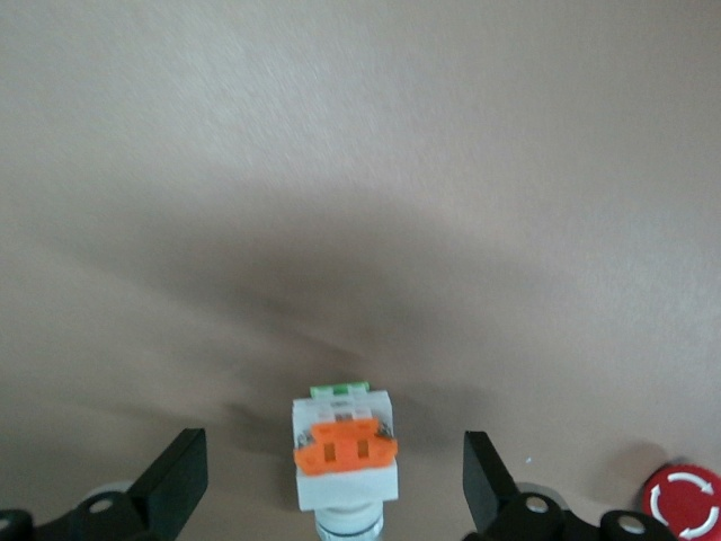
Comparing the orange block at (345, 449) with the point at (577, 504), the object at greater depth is the point at (577, 504).
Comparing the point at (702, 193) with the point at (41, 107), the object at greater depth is the point at (702, 193).
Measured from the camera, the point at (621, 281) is 17.6 centimetres away.
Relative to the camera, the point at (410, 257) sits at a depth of 16.5 centimetres.
